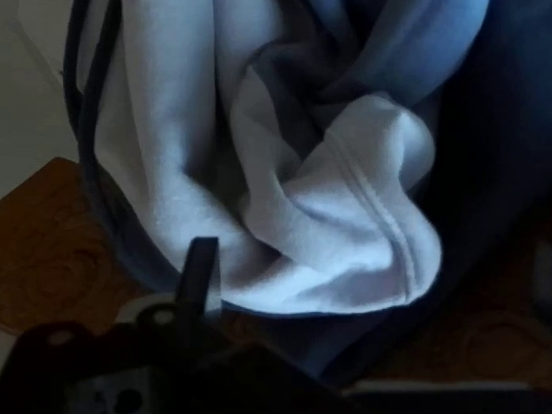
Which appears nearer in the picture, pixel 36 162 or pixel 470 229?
pixel 470 229

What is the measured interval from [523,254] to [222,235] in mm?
129

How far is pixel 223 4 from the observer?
253 mm

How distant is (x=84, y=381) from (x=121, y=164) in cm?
15.3

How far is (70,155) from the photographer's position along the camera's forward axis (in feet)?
3.808

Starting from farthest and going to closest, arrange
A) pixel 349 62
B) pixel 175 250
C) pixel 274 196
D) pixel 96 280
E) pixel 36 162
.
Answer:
pixel 36 162 → pixel 96 280 → pixel 349 62 → pixel 175 250 → pixel 274 196

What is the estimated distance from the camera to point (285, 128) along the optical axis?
0.238 meters

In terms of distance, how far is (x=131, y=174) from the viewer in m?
0.240

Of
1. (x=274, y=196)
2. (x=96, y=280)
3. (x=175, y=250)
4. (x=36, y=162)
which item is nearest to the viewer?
(x=274, y=196)

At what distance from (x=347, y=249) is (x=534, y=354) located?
0.088 m

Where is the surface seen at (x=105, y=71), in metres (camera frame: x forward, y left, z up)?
(0.265, 0.079, 0.062)

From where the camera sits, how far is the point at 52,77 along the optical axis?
118.8 centimetres

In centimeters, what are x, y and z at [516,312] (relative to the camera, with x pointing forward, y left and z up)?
(23.2, -9.4, -4.1)

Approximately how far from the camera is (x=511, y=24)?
0.230 metres

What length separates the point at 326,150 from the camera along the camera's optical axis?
191 mm

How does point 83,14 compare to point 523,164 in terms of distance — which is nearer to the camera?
point 523,164

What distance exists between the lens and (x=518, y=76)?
0.756ft

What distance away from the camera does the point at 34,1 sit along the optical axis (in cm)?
31.9

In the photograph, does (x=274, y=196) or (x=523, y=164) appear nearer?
(x=274, y=196)

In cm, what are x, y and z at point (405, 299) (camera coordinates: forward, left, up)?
(19.6, -4.3, -3.1)

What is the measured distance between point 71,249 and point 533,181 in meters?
0.310

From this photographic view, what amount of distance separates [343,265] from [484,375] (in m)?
0.082

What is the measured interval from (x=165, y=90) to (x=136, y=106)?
0.55 inches
